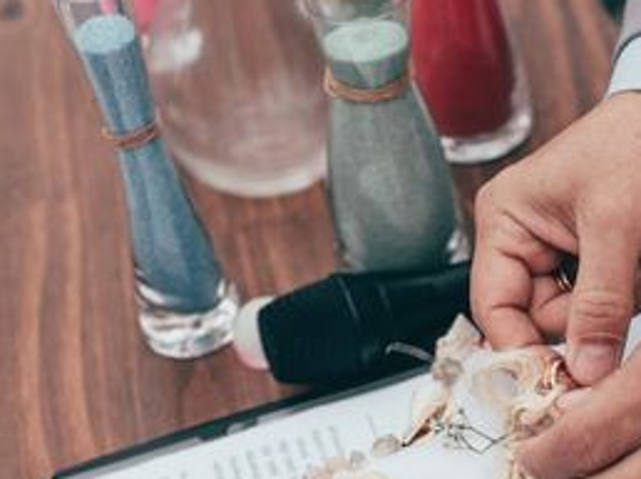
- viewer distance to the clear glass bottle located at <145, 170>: 89 cm
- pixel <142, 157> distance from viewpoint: 89 cm
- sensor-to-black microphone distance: 88 cm
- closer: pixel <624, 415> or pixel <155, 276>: Pixel <624, 415>
